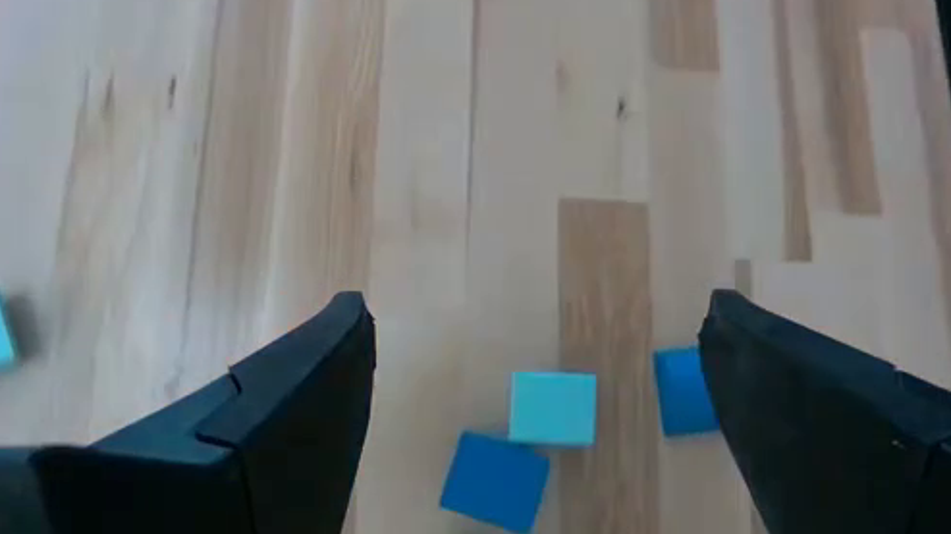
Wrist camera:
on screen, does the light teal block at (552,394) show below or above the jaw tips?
below
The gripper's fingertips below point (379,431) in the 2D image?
no
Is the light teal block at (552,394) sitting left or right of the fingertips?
right
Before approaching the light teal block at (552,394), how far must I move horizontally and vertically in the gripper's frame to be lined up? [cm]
2.0 cm to the right, 10.5 cm down
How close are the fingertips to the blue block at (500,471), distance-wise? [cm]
roughly 16.4 cm
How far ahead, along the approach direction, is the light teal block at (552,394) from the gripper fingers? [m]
roughly 0.125 m
